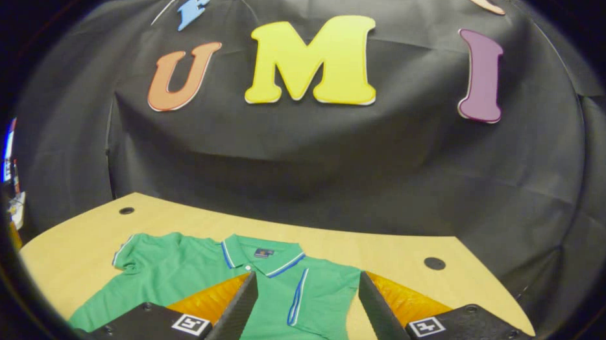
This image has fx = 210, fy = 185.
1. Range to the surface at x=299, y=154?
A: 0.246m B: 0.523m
B
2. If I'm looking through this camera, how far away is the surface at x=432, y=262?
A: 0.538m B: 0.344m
B
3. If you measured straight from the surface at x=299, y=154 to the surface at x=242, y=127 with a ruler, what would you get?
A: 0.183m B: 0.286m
A
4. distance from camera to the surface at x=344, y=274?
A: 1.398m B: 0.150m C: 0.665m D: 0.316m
D
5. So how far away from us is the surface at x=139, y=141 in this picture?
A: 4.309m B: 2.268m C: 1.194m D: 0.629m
D
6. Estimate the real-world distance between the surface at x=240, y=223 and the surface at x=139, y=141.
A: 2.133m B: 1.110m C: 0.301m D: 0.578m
D
